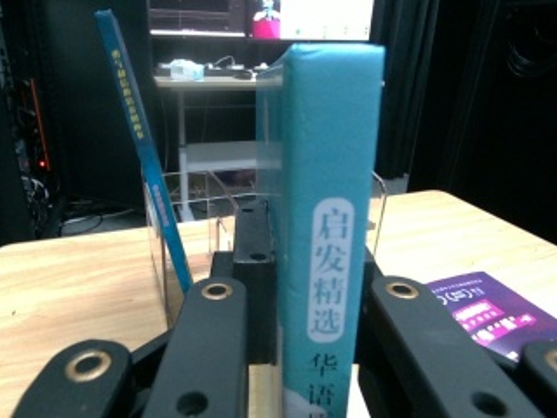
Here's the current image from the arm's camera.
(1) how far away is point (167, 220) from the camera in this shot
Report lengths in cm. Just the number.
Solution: 23.8
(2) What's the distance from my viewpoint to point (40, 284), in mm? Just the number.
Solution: 434
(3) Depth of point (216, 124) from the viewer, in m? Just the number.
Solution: 2.043
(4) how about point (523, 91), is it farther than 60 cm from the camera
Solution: Yes.
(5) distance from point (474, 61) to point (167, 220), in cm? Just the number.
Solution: 159.5
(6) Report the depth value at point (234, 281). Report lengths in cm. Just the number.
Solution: 7.7
